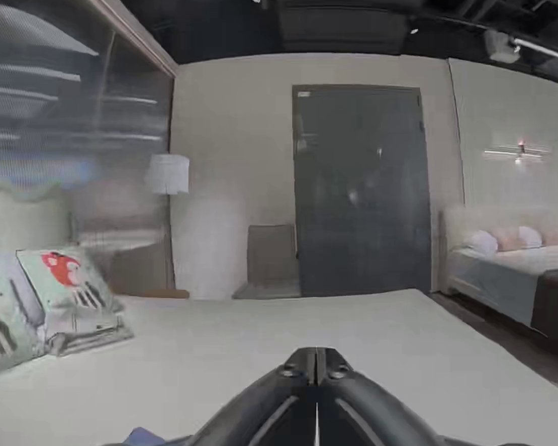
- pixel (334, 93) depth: 286.6 cm
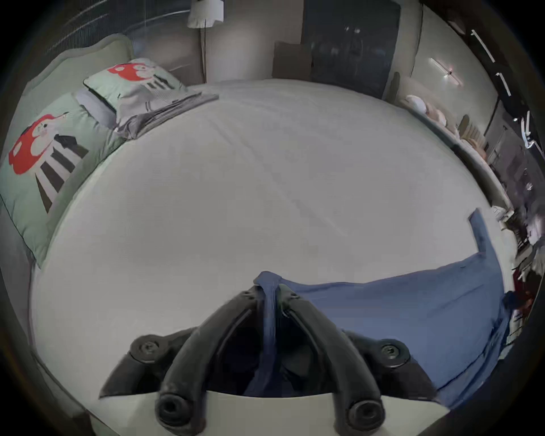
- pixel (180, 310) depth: 11.0 cm
